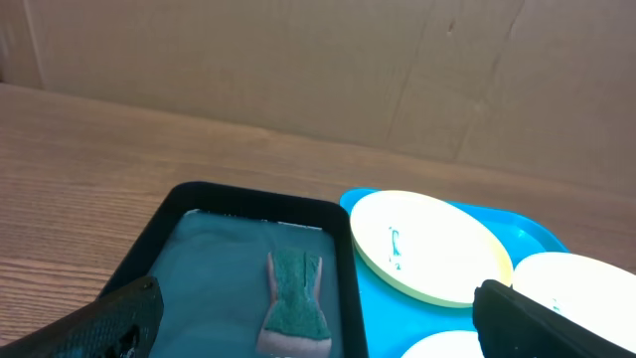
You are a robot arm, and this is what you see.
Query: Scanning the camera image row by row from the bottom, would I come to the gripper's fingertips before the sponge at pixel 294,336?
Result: no
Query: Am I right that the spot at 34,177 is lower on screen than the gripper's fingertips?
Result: no
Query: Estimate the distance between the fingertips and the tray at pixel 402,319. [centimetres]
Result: 23.1 centimetres
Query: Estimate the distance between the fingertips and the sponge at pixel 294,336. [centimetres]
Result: 16.7 centimetres
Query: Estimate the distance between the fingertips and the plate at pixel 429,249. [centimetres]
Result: 32.3 centimetres
